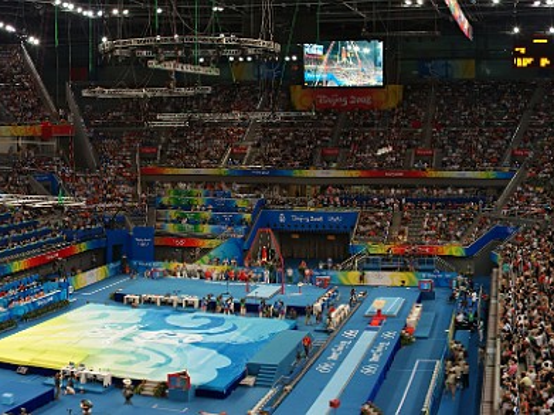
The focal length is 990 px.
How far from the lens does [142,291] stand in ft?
153

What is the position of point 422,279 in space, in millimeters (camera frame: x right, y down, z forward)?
(6979, 3470, 47917)

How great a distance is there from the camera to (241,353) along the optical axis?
3472 centimetres

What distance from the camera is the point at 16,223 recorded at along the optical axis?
1953 inches

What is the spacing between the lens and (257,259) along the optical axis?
55838 mm

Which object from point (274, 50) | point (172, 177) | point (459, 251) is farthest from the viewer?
point (172, 177)

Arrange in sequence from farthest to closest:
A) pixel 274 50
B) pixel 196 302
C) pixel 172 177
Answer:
pixel 172 177, pixel 196 302, pixel 274 50

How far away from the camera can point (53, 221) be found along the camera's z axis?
5235 centimetres

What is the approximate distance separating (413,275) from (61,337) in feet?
63.9

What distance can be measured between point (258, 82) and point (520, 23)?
58.7ft

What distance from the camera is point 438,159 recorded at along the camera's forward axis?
61.0 metres

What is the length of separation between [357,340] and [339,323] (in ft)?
10.5

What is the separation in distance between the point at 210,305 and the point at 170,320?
3248mm

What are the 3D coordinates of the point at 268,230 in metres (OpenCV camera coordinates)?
(-0.50, 1.31, 57.10)

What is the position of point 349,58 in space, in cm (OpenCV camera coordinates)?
(437, -906, 6042)

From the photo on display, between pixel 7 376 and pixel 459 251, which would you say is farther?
pixel 459 251

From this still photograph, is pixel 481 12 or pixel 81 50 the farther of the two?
pixel 81 50

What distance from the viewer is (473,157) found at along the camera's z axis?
60348 mm

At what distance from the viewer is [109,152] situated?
216ft

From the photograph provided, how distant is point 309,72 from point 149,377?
111 feet

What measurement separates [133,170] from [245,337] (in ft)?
91.1

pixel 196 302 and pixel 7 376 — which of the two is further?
pixel 196 302

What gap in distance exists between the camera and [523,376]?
82.3ft
